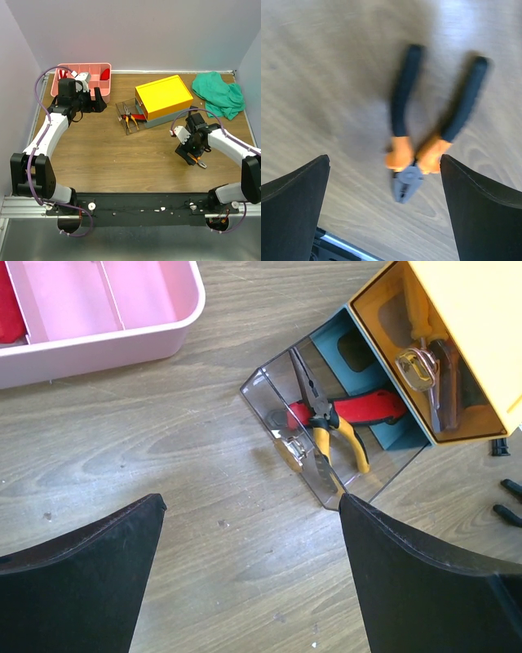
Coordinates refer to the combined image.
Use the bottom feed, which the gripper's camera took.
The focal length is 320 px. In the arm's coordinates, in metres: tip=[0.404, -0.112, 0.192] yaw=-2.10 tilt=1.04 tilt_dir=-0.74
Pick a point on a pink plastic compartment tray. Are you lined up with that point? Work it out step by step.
Pink plastic compartment tray: at (106, 346)
Going straight down, the gripper lands at: (197, 501)
Gap right in the picture ~ -0.079 m
Gap up in the picture ~ 0.110 m
Picture right, in the arm's axes = (cos(yaw), sin(yaw)) = (cos(-2.10), sin(-2.10)) = (-0.505, -0.863)
Picture up, in the arm's axes = (-sin(yaw), cos(yaw)) = (0.863, -0.505)
Move = gap right * picture right + gap up * picture up = -0.079 * (-0.505, -0.863) + 0.110 * (0.863, -0.505) = (0.135, 0.013) m
Target = tip + move = (0.404, -0.112) + (0.135, 0.013) = (0.539, -0.099) m
Length of the move = sqrt(0.135**2 + 0.013**2) = 0.136 m
Lined up (within 0.02 m)? 0.136 >= 0.02, so no
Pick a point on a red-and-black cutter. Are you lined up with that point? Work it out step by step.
Red-and-black cutter: at (358, 409)
Going straight down, the gripper lands at: (197, 501)
Gap right in the picture ~ 0.165 m
Gap up in the picture ~ 0.099 m
Picture right, in the arm's axes = (cos(yaw), sin(yaw)) = (cos(-2.10), sin(-2.10)) = (-0.505, -0.863)
Picture up, in the arm's axes = (-sin(yaw), cos(yaw)) = (0.863, -0.505)
Move = gap right * picture right + gap up * picture up = 0.165 * (-0.505, -0.863) + 0.099 * (0.863, -0.505) = (0.002, -0.192) m
Target = tip + move = (0.404, -0.112) + (0.002, -0.192) = (0.406, -0.304) m
Length of the move = sqrt(0.002**2 + (-0.192)**2) = 0.192 m
Lined up (within 0.02 m)? 0.192 >= 0.02, so no
